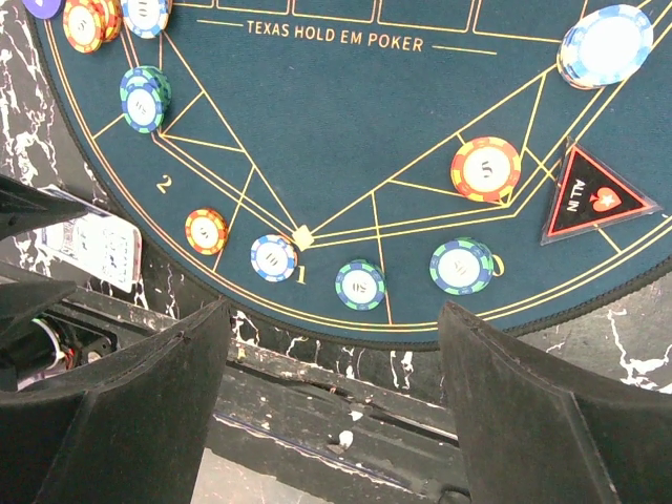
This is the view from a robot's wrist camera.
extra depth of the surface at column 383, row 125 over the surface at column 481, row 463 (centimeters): 18.9
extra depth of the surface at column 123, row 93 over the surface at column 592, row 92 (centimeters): 8.9
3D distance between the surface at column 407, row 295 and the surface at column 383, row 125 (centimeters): 13.0
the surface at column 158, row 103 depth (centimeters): 32.7
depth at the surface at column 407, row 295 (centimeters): 32.4
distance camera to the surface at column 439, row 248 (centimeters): 29.0
